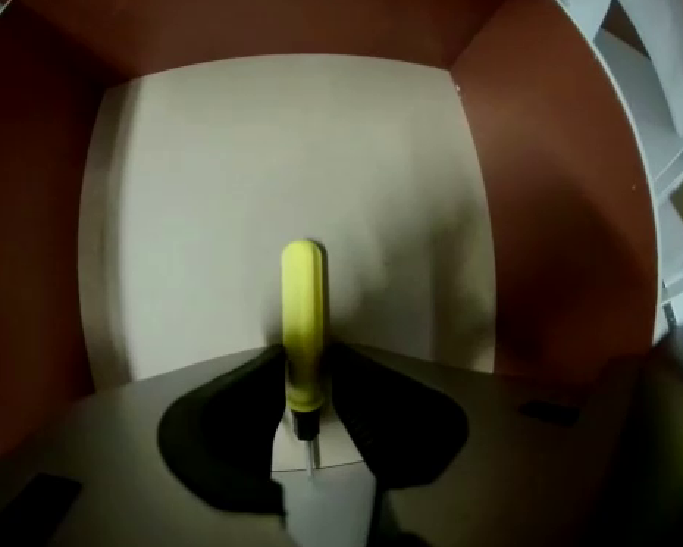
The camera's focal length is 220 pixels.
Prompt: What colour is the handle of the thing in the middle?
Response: Yellow

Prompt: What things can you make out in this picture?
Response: A screwdriver, black gripper fingers, a box-like compartment

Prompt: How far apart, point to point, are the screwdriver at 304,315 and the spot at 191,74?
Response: My estimate is 6.6 inches.

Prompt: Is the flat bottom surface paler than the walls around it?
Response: Yes, the bottom is paler than the walls.

